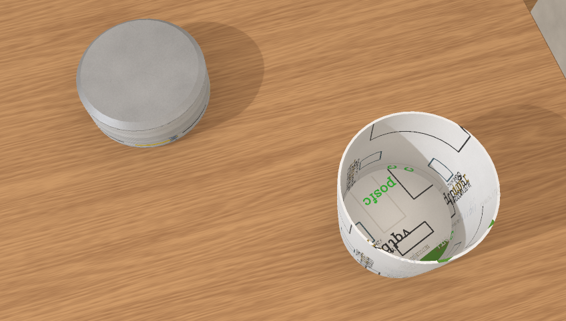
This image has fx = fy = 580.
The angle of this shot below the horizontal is 68 deg.
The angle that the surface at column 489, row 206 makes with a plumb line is 4 deg.
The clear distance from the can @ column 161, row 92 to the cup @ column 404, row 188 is 107mm.
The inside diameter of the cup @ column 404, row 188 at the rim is 83mm.
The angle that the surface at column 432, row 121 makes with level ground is 87 deg.
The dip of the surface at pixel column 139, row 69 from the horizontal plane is 0 deg.
